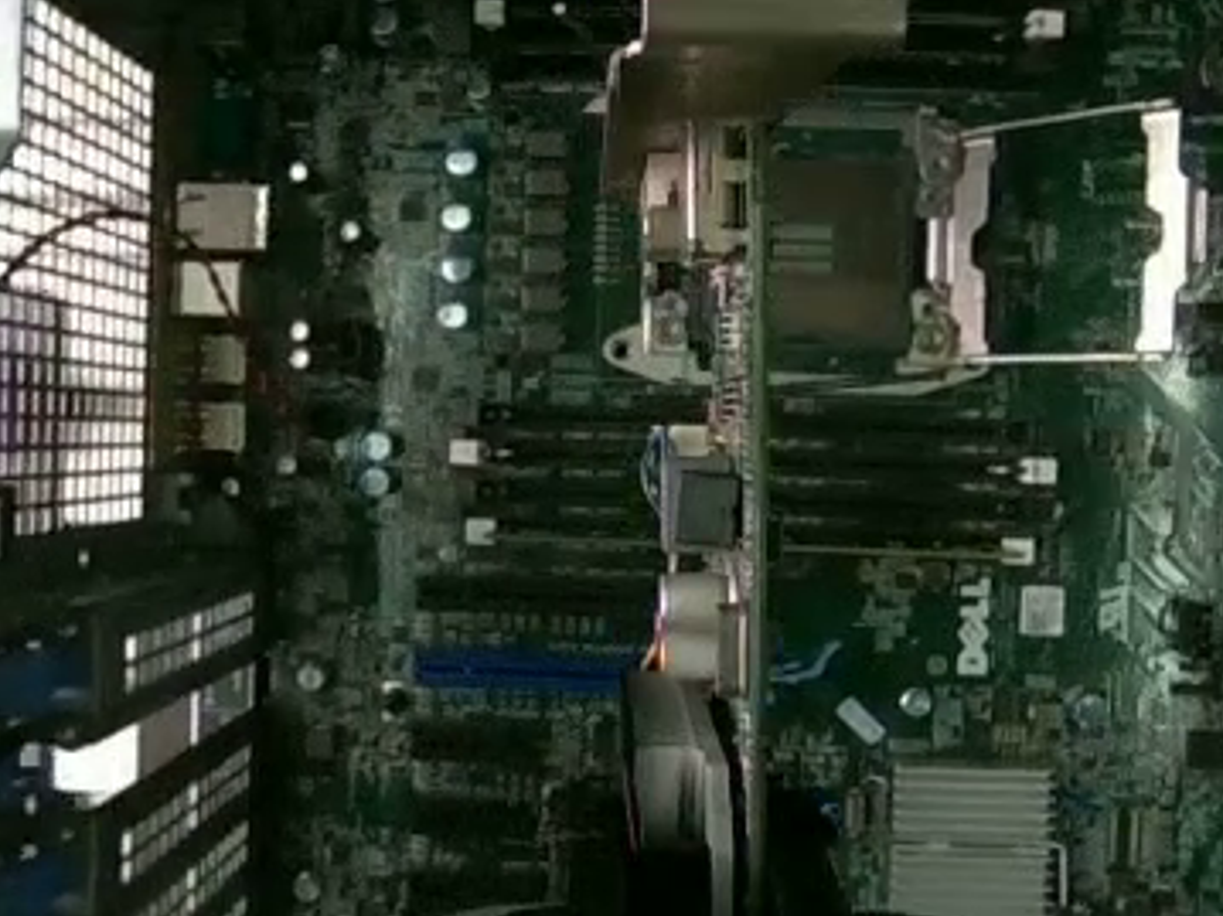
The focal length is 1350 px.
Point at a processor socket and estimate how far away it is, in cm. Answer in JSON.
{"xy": [976, 240], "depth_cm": 34.9}
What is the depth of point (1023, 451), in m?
0.356
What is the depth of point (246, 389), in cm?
35.8
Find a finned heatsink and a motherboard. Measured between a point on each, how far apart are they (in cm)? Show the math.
Finned heatsink: at (969, 835), depth ≈ 35.6 cm
Motherboard: at (383, 495), depth ≈ 36.7 cm
Difference across the image ≈ 18.2 cm
Depth difference = 36.7 − 35.6 = 1.1 cm
Distance = √(difference across the image² + depth difference²) = √(18.2² + 1.1²) = 18.2 cm
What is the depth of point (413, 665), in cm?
36.8
